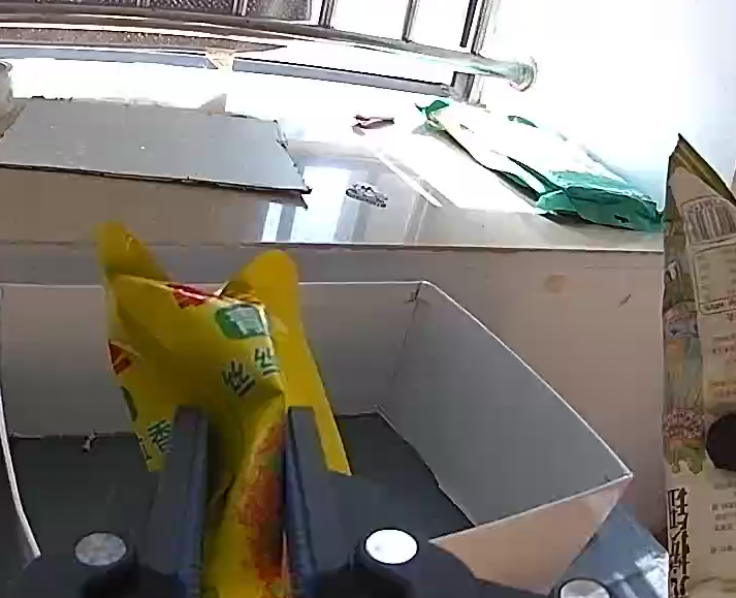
Operator: Is there an open white box in this image?
Robot: yes
Operator: Is point [363, 362] set back farther from the camera than point [234, 364]?
Robot: yes
Operator: Compare point [9, 518] with point [122, 547]: which one is closer to the camera? Use a full sentence.
Robot: Out of point [9, 518] and point [122, 547], closest to the camera is point [122, 547].
Operator: What's the depth of the yellow snack bag near [225, 362] in this frame? Roughly is fine. Use a full sentence. Not visible? Then just say unknown.
Robot: The yellow snack bag near [225, 362] has a depth from the camera of 0.12 m.
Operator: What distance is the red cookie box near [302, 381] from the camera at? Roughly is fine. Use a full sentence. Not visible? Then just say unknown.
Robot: unknown
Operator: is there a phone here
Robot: no
